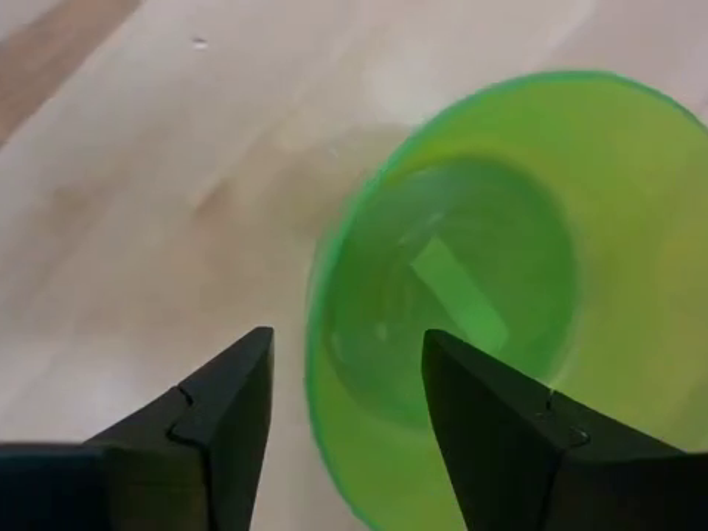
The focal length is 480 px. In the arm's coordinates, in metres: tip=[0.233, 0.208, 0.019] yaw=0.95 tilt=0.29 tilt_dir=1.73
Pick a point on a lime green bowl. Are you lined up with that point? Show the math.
Lime green bowl: at (543, 235)
Spot straight below the gripper: (325, 319)
Error right in the picture ≈ 0.073 m
Error up in the picture ≈ 0.023 m
Picture right, in the arm's axes = (cos(yaw), sin(yaw)) = (cos(0.95), sin(0.95)) = (0.582, 0.813)
Picture up, in the arm's axes = (-sin(yaw), cos(yaw)) = (-0.813, 0.582)
Move = error right × picture right + error up × picture up = 0.073 × (0.582, 0.813) + 0.023 × (-0.813, 0.582) = (0.024, 0.073) m
New position = tip + move = (0.233, 0.208) + (0.024, 0.073) = (0.257, 0.281) m
Distance to move = √(0.024² + 0.073²) = 0.077 m
Lined up (within 0.02 m)? 0.077 ≥ 0.02, so no
